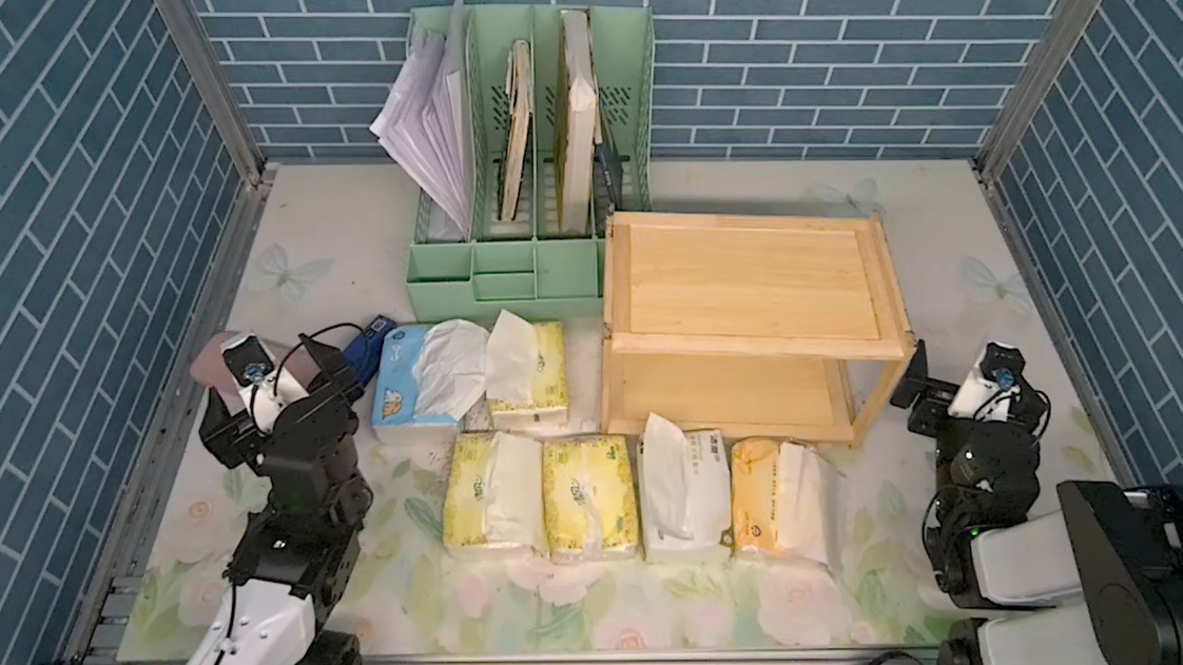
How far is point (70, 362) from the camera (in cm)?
83.6
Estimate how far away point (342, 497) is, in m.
0.641
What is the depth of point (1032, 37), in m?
1.100
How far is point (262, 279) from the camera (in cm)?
109.8
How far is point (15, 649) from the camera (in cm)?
75.6
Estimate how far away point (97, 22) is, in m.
0.892
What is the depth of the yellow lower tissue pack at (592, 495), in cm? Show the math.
Endpoints: (545, 495), (639, 495)
Actual size ≈ 10.3 cm
Apparent size = 639 - 545 = 94 px
Focal length ≈ 780 px
Distance = focal length * actual size / apparent size = 780 * 10.3 / 94 = 85.5 cm
